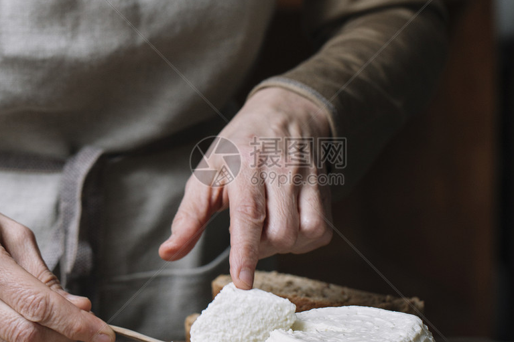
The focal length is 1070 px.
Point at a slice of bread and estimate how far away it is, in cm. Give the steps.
Position in the image: (322, 293)
Opposite edges: (215, 279), (424, 307)
Apparent size = √((424 - 215)² + (307 - 279)²) = 211 px
Real size ≈ 14.7 cm
Depth = focal length × real size / apparent size = 1070 × 14.7 / 211 = 74.5 cm
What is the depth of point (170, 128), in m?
0.81
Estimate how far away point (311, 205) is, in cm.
67.8
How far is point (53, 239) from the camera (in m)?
0.80
